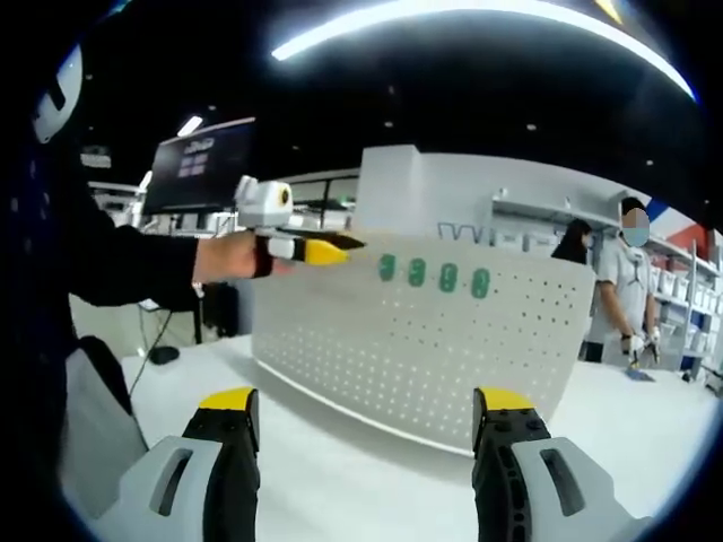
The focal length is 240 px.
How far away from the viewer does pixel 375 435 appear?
1.269ft

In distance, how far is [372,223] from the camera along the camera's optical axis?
9.542ft

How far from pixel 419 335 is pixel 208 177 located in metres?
0.814

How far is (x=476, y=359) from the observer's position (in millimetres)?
333

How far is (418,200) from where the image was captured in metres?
2.767

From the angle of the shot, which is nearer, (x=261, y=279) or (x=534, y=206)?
(x=261, y=279)

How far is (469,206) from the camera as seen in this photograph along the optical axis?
8.232 ft

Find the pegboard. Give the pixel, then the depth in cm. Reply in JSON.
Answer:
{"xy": [419, 339], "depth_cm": 37.8}

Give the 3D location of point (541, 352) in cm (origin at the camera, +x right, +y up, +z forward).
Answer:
(26.9, -11.3, 28.2)

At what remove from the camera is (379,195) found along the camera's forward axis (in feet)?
9.369

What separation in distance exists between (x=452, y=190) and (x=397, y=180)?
68.6 centimetres

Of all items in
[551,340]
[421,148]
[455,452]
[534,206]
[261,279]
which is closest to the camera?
[551,340]

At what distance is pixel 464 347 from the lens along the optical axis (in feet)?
1.122

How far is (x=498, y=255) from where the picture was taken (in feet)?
1.035

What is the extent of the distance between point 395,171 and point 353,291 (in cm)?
271.5

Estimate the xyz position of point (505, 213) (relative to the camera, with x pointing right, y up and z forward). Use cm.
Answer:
(147.8, 69.1, 216.5)

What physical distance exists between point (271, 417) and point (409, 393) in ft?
0.887

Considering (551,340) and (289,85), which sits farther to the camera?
(289,85)
